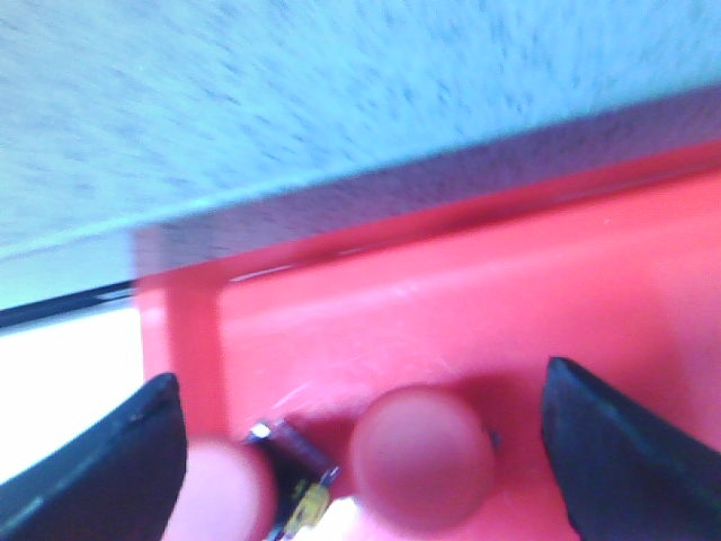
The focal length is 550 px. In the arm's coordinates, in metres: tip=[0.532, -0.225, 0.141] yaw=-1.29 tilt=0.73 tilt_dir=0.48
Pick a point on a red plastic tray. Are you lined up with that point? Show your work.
Red plastic tray: pixel (604, 282)
Spot straight below the gripper: (393, 421)
Error right in the image ≈ 0.076 m
Error up in the image ≈ 0.055 m
Image right, in the arm's axes = (cos(yaw), sin(yaw)) = (cos(-1.29), sin(-1.29)) = (0.277, -0.961)
Image up, in the arm's axes = (-sin(yaw), cos(yaw)) = (0.961, 0.277)
Move = error right · image right + error up · image up = 0.076 · (0.277, -0.961) + 0.055 · (0.961, 0.277) = (0.074, -0.058) m
Goal = tip + move = (0.532, -0.225) + (0.074, -0.058) = (0.606, -0.283) m
Distance to move = √(0.074² + (-0.058)²) = 0.094 m
Lined up (within 0.02 m)? 0.094 ≥ 0.02, so no
